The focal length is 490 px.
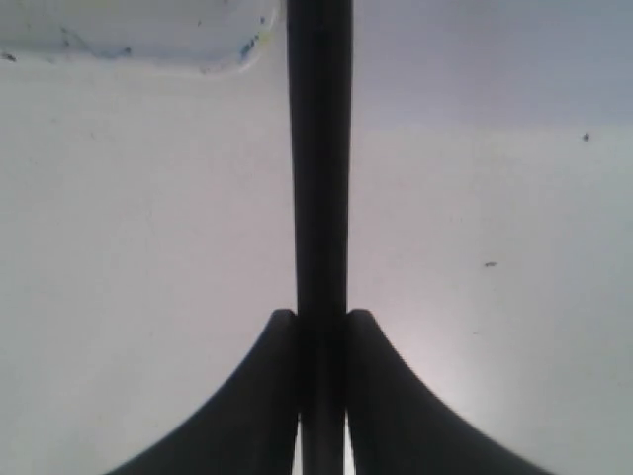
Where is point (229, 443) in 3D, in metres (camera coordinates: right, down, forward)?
(-0.011, 0.031, 0.066)

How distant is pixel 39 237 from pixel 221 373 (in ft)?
0.448

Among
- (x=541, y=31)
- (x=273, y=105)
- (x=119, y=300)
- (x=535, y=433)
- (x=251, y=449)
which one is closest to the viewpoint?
(x=251, y=449)

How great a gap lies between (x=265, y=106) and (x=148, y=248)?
0.119 m

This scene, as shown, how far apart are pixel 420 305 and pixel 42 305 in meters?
0.266

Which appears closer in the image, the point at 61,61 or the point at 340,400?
the point at 340,400

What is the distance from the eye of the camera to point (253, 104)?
0.601 ft

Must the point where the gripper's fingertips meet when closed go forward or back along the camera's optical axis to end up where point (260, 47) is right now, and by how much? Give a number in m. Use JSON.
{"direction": "forward", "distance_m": 0.034}

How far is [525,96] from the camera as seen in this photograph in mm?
149

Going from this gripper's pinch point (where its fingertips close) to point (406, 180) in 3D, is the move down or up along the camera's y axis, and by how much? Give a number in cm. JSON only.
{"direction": "up", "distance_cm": 4.5}

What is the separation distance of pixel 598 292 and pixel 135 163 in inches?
7.83

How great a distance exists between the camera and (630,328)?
18.6 cm

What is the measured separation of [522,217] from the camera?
174 mm

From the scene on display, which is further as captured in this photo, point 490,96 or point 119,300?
point 119,300

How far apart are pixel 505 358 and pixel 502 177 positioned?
0.094m

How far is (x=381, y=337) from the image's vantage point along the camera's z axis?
0.101m

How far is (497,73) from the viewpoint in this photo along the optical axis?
148 mm

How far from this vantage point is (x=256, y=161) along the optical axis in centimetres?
19.9

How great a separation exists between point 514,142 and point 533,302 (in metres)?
0.072

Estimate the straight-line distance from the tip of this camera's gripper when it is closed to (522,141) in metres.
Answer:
0.093

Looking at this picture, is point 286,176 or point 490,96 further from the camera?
point 286,176

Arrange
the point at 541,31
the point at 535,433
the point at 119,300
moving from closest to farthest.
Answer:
the point at 541,31 → the point at 535,433 → the point at 119,300

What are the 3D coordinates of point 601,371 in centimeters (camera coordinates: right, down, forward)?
(11.8, 6.4, 20.3)

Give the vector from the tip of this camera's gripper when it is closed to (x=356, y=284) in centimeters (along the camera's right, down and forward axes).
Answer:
(1.7, 0.0, 10.3)

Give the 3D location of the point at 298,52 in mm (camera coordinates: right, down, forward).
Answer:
(-3, -27, 80)

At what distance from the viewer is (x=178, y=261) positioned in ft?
0.844

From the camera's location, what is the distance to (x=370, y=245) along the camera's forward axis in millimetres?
206
